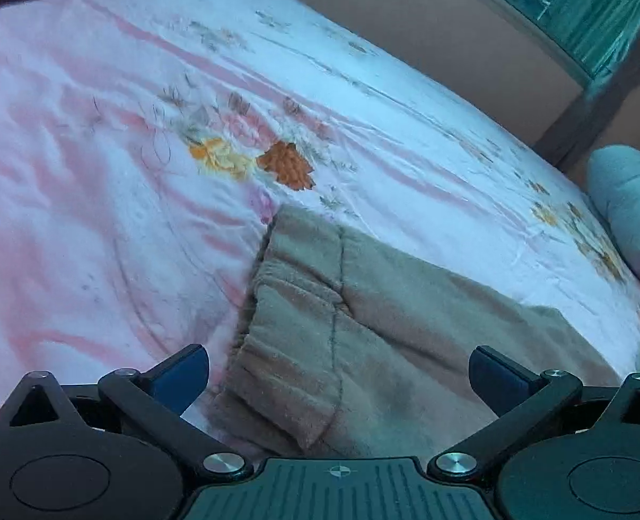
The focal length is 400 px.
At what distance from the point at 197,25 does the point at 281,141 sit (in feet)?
0.92

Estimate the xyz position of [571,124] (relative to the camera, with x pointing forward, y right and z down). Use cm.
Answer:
(153.3, 119.2, -64.8)

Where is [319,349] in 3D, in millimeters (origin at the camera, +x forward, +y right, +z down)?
(193, 0, 44)

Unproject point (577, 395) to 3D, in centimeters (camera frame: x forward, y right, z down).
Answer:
(7.8, 6.2, 3.4)

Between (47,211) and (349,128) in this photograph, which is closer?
(47,211)

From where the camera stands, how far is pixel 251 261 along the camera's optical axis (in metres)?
0.25

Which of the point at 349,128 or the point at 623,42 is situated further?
the point at 623,42

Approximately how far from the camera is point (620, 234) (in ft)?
3.23

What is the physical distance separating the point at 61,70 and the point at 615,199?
1.42m

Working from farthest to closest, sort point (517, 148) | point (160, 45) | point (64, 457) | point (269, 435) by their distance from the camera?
point (517, 148), point (160, 45), point (269, 435), point (64, 457)

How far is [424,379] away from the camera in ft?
0.73

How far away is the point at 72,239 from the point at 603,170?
1.52 m

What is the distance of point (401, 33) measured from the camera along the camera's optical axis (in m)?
1.43

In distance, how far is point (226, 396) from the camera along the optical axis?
17.2cm

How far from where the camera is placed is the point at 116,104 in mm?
281

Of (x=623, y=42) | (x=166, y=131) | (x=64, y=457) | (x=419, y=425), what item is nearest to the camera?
(x=64, y=457)

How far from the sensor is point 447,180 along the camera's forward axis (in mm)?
509

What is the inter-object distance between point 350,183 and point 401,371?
0.22 meters

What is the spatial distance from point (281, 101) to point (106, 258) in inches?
12.41

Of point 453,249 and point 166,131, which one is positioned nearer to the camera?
point 166,131

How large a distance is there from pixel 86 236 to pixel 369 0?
1.60m

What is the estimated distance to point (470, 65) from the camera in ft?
4.90

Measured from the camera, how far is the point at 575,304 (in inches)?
19.11
